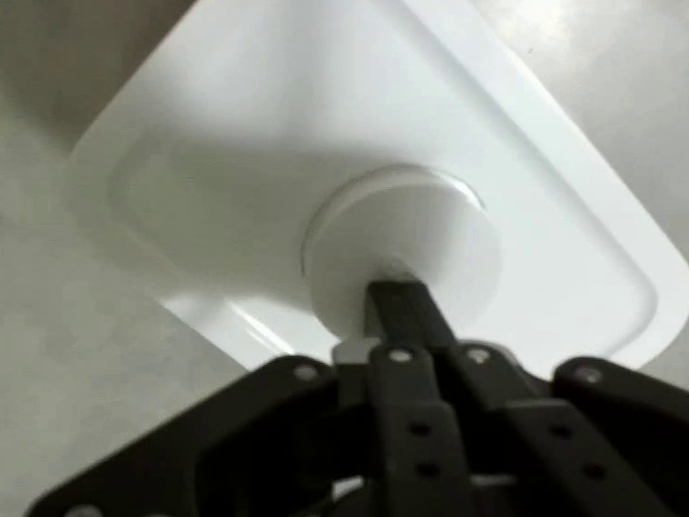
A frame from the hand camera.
<question>Camera-to-spot at (602,21) range? I need it in mm.</question>
<answer>around 319 mm</answer>
<question>So how far away from us is the spot at (284,90) in this picture? I need it in mm.</question>
<answer>around 163 mm</answer>
<question>Depth ordering question: the round white knob @ (438,217) in front of the spot at (461,487) relative to the camera? (yes/no)</question>
<answer>no</answer>
<question>Please identify which of the spot at (50,401) and the spot at (336,299) is nearest the camera.</question>
<answer>the spot at (336,299)</answer>
<question>Is the spot at (15,465) in excess of 210 mm from the lens? (yes/no)</question>
<answer>yes</answer>
